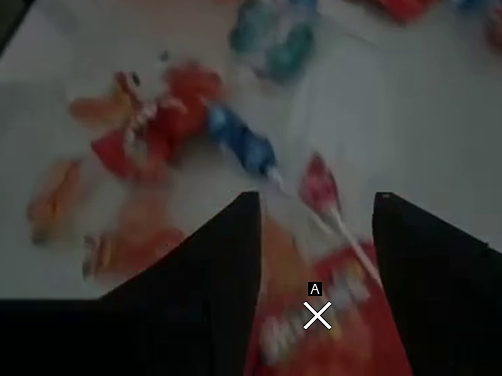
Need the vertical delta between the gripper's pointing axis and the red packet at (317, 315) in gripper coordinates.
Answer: down 9.3 cm
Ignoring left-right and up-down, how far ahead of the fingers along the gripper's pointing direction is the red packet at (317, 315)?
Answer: 6.4 cm
